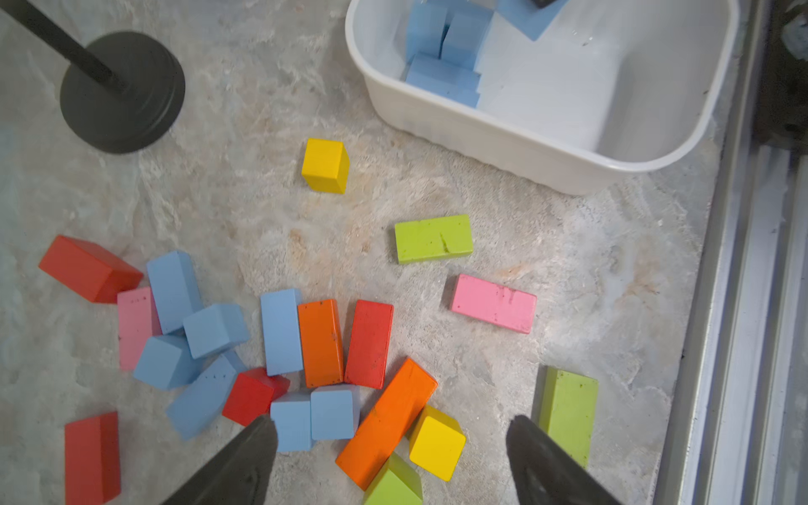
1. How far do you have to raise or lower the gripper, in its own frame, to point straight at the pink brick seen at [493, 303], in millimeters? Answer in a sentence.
The gripper's vertical error to the pink brick seen at [493, 303], expressed in its own frame, is 32 mm down.
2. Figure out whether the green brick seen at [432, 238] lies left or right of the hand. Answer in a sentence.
The green brick seen at [432, 238] lies to the gripper's right.
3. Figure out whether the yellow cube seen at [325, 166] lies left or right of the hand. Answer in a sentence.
The yellow cube seen at [325, 166] lies to the gripper's left.
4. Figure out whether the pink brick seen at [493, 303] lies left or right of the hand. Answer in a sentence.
The pink brick seen at [493, 303] lies to the gripper's right.
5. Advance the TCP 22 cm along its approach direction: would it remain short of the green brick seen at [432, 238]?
no
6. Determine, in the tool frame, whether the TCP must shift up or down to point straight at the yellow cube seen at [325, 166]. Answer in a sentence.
For pointing at the yellow cube seen at [325, 166], the required vertical shift in gripper coordinates is up.
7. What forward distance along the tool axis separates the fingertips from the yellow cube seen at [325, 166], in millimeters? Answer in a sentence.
The remaining forward travel before the fingers are even with the yellow cube seen at [325, 166] is 165 mm.
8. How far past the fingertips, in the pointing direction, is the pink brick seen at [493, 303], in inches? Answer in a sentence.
The remaining forward travel before the fingers are even with the pink brick seen at [493, 303] is 4.4 in.
